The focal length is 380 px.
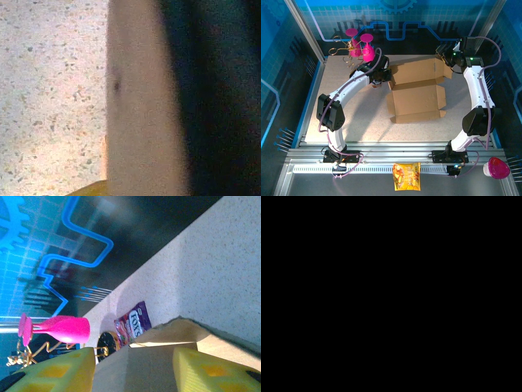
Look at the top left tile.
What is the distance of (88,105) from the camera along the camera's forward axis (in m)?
0.275

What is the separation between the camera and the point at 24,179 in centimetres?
26.1

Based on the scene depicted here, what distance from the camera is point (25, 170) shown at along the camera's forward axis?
0.261 meters

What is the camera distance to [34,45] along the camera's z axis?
10.41 inches

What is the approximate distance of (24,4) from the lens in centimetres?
26.3

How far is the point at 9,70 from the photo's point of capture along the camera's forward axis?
0.849 feet

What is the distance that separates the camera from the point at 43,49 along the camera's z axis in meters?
0.266

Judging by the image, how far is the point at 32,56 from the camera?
0.264m

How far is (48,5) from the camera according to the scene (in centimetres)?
26.8

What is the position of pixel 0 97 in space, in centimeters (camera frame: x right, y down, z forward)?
(-8.8, -0.1, 25.7)

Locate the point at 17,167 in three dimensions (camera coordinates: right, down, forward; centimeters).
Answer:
(-7.7, 4.6, 25.9)

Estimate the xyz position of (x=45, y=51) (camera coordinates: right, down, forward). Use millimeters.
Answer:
(-60, -33, 267)
